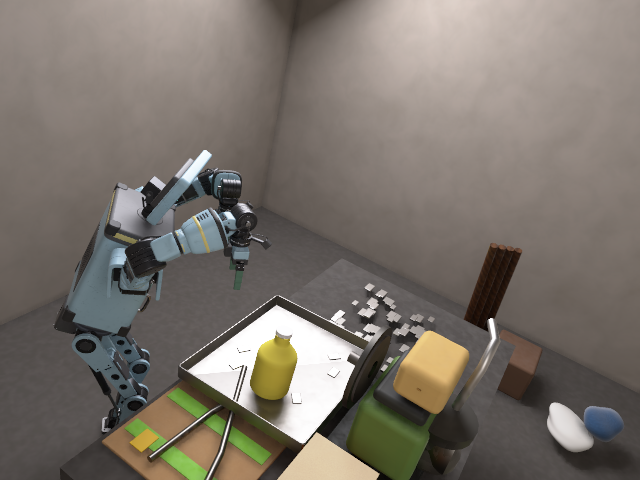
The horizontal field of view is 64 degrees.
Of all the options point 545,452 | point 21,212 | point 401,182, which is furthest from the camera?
point 401,182

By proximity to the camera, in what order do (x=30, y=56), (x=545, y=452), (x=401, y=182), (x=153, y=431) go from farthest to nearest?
(x=401, y=182)
(x=545, y=452)
(x=30, y=56)
(x=153, y=431)

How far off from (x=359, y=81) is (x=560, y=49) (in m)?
1.480

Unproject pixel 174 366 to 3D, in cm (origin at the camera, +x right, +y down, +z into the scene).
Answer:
(-87.2, 75.8, 309.1)

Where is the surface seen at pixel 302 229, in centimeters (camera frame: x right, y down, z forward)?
(-16.6, -10.0, 489.6)

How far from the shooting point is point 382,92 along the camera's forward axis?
13.412ft

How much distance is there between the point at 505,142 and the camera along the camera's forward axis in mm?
3732

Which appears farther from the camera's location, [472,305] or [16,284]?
[472,305]

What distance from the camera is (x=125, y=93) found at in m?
3.137

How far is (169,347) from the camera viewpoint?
10.552 feet

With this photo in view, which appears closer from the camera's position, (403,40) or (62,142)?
(62,142)

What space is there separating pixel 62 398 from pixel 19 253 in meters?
0.882

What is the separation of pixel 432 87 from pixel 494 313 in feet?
5.772

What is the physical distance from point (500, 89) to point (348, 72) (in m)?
1.212

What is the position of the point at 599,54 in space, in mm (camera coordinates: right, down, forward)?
(1768, -1173, 3264)

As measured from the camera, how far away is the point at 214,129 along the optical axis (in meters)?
4.002

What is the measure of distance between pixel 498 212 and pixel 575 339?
1.137 meters

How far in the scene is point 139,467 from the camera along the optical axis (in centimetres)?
170.9

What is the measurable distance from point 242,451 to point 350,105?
310.9 centimetres

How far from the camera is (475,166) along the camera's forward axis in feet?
12.799

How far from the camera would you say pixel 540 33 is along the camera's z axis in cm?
339.3

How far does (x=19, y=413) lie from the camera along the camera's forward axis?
2.605m

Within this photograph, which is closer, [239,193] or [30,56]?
[239,193]
